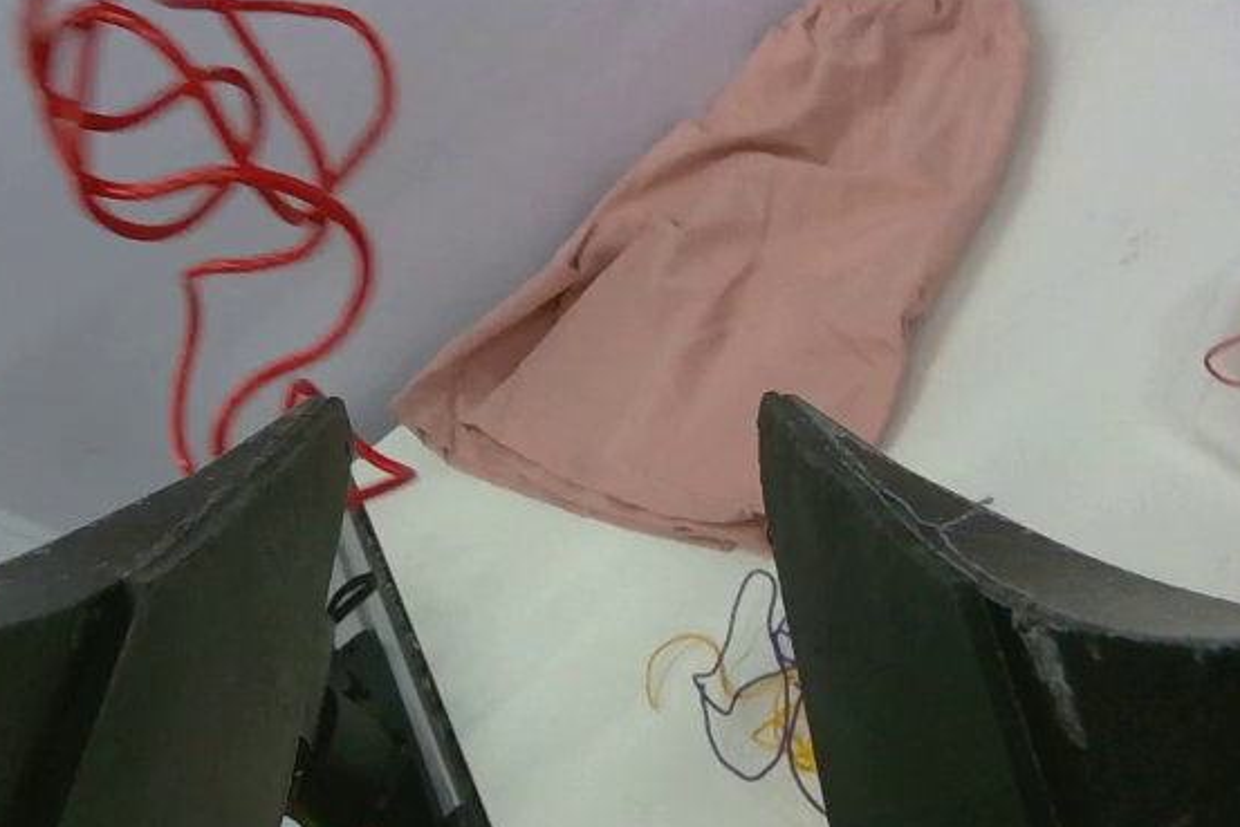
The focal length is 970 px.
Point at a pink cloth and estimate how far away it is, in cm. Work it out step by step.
Location: (738, 285)
Opposite edges: (549, 501), (1028, 35)
Size in pixels = √((1028 − 549)² + (501 − 35)²) = 668 px
Real size ≈ 44.3 cm
Distance from the camera = focal length × real size / size in pixels = 970 × 44.3 / 668 = 64.3 cm
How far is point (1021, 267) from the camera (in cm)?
55.0
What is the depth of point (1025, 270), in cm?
54.9
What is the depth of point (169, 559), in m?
0.084
